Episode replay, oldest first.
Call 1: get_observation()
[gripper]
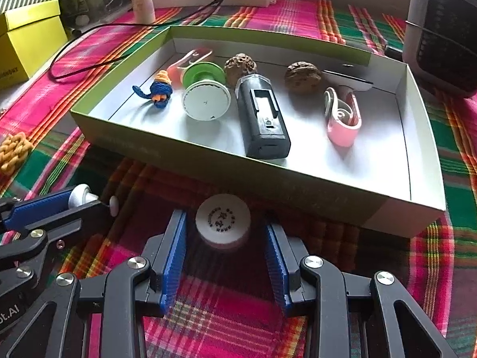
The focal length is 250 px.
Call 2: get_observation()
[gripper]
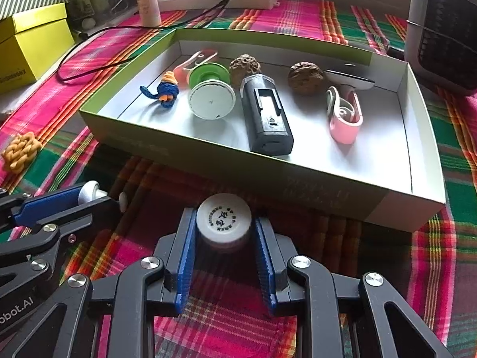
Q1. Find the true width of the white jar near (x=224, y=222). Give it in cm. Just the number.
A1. 2.6

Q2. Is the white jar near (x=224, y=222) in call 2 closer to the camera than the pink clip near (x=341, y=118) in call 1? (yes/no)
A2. Yes

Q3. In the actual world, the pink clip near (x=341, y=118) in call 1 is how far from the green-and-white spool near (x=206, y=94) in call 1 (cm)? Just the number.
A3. 9.5

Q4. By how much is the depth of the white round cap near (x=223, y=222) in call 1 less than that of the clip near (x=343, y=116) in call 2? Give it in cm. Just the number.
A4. 5.0

